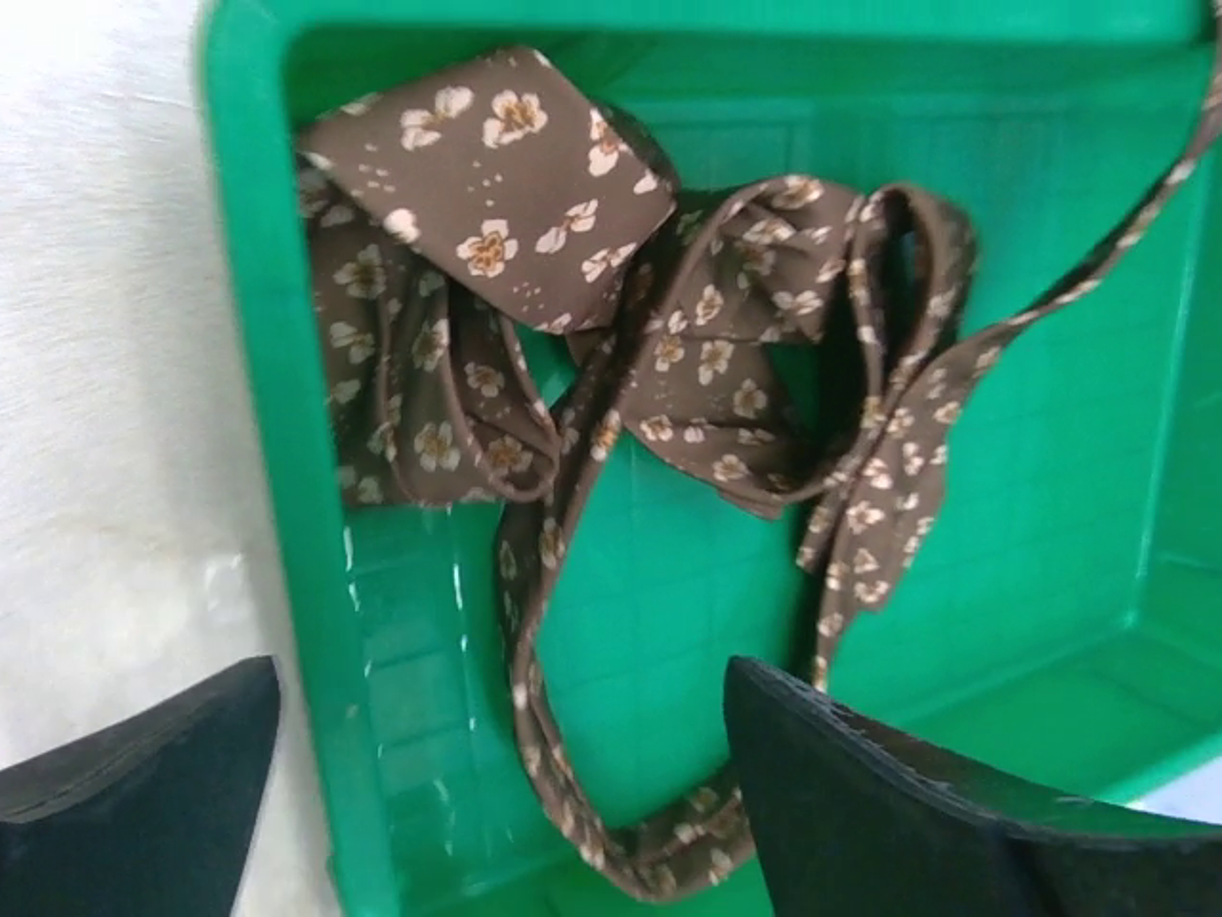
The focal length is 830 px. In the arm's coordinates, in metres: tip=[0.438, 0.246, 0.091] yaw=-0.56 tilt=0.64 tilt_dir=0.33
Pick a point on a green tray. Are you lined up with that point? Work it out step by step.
Green tray: pixel (272, 421)
Where the gripper would land, going straight down: (380, 549)
Error right in the picture ≈ -0.034 m
Error up in the picture ≈ 0.046 m
Picture right, in the arm's axes = (cos(yaw), sin(yaw)) = (cos(-0.56), sin(-0.56)) = (0.847, -0.531)
Picture up, in the arm's axes = (-sin(yaw), cos(yaw)) = (0.531, 0.847)
Move = error right · picture right + error up · picture up = -0.034 · (0.847, -0.531) + 0.046 · (0.531, 0.847) = (-0.004, 0.057) m
New position = tip + move = (0.438, 0.246) + (-0.004, 0.057) = (0.434, 0.303) m
Distance to move = √((-0.004)² + 0.057²) = 0.057 m
Lined up (within 0.02 m)? 0.057 ≥ 0.02, so no
